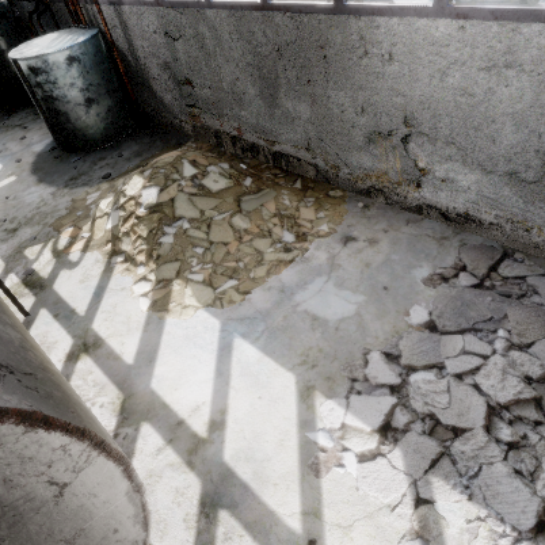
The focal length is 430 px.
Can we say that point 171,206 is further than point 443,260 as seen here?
Yes

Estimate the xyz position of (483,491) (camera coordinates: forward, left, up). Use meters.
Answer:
(3.67, -1.76, -1.83)

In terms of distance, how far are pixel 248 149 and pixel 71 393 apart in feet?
21.9

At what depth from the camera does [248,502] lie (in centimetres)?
392

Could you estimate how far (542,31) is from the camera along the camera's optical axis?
404cm

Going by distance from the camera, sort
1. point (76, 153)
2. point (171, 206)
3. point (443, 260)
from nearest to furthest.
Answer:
point (443, 260) < point (171, 206) < point (76, 153)

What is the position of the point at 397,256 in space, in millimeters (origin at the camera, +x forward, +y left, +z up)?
(5850, -1673, 210)

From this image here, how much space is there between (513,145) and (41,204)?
822cm

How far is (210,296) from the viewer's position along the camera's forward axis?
587 centimetres

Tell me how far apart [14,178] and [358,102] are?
26.2 feet

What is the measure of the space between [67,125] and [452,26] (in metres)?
8.28

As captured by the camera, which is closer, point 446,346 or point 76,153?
point 446,346

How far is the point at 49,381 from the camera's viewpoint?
2.29 meters

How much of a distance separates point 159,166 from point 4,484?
5971mm

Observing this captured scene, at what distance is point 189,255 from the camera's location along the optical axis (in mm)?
6257

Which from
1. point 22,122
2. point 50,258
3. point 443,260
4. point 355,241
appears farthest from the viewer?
point 22,122

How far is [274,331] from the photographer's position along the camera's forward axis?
17.3ft

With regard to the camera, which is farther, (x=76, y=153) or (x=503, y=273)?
(x=76, y=153)

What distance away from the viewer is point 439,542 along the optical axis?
137 inches

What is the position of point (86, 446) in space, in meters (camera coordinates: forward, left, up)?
(2.09, 0.91, -0.84)

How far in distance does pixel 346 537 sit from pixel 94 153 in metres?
9.30

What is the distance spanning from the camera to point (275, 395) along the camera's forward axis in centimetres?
465

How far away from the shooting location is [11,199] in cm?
896
